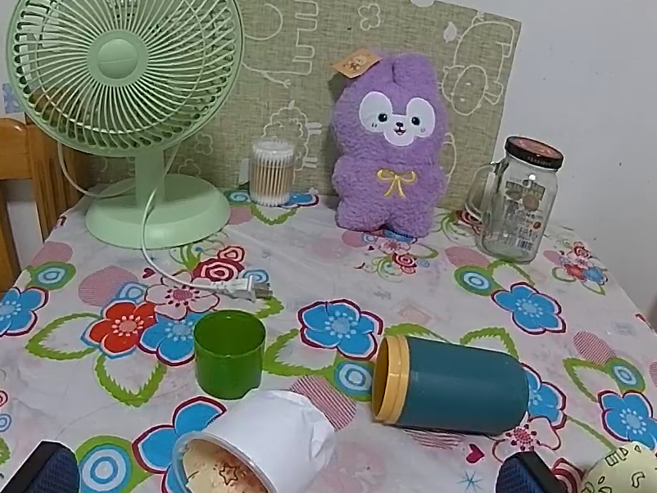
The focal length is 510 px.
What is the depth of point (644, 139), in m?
0.61
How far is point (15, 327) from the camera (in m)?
0.41
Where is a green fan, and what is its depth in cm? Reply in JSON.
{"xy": [126, 36], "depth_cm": 36.3}
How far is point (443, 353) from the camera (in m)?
0.34
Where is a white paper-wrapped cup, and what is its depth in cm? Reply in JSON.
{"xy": [259, 454], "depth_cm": 24.7}
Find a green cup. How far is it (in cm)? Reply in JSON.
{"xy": [227, 339], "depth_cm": 37.7}
